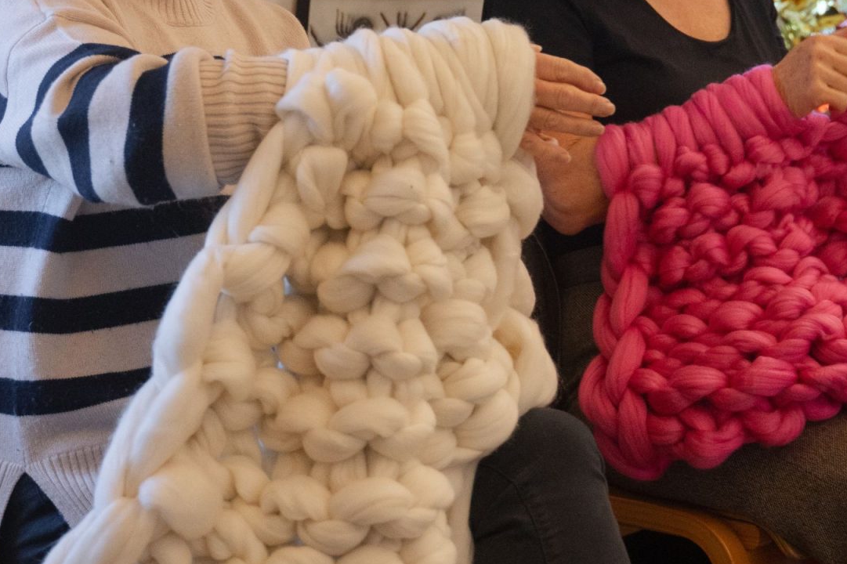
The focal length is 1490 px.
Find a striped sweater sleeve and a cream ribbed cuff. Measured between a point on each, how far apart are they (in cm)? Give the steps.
Striped sweater sleeve: pixel (121, 113), depth ≈ 133.3 cm
Cream ribbed cuff: pixel (240, 107), depth ≈ 134.1 cm
Offset across the image ≈ 10.5 cm
Depth offset = 134.1 - 133.3 = 0.8 cm
Total distance = √(offset across the image² + depth offset²) = √(10.5² + 0.8²) = 10.5 cm
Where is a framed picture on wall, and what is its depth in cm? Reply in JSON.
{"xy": [380, 5], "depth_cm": 262.3}
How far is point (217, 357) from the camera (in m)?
1.293
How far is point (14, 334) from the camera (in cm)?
151.3
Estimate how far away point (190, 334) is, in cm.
127.2
